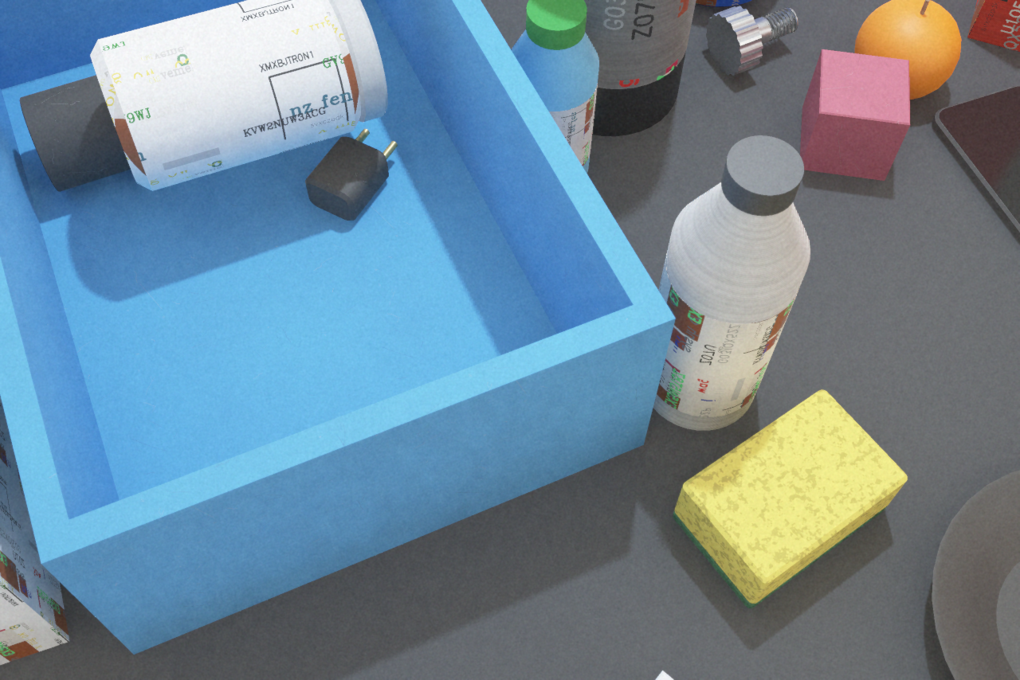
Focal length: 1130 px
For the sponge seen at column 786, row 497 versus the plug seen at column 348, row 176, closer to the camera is the sponge.
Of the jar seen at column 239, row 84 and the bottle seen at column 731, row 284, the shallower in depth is the bottle.
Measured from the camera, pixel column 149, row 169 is fifty-five centimetres away.
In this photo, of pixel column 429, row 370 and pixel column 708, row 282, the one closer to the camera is pixel column 708, row 282.
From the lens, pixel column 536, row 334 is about sixty centimetres away.
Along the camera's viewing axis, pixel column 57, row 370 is fifty-one centimetres out.
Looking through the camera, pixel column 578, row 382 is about forty-seven centimetres away.
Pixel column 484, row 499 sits fifty-four centimetres from the camera.
